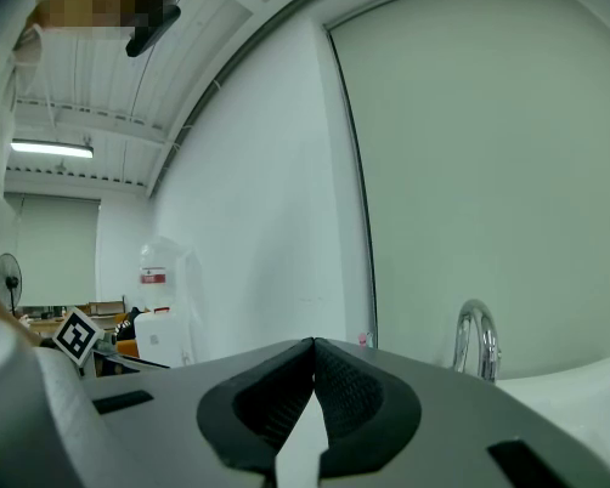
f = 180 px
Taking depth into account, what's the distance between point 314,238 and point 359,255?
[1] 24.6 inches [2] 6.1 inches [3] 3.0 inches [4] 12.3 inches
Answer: [2]
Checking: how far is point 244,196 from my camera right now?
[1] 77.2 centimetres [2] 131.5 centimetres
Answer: [1]
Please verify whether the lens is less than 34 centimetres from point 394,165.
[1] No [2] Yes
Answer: [1]
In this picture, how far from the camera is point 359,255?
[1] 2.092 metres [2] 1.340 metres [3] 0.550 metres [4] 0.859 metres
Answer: [3]
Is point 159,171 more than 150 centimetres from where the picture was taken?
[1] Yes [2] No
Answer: [1]
